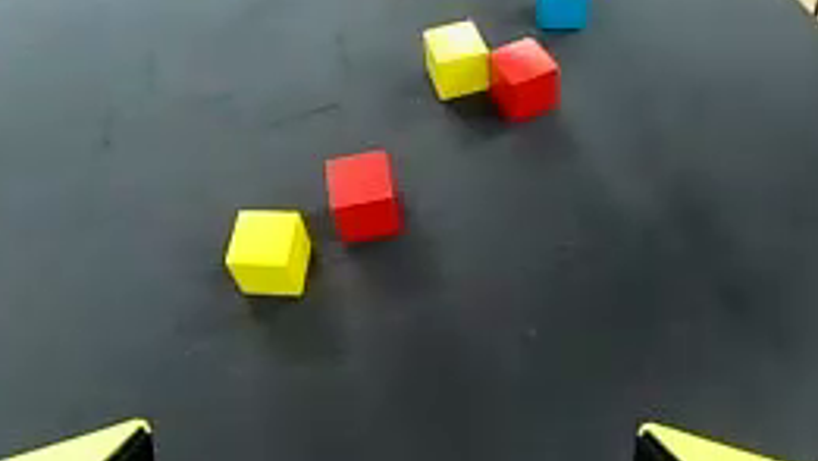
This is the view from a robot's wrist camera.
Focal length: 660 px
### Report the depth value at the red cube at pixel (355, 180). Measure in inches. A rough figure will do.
13 in

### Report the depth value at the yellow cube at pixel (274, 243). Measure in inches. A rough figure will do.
12 in

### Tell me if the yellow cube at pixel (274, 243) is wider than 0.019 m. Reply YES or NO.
YES

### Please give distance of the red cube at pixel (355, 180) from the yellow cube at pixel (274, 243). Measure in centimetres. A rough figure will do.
5 cm

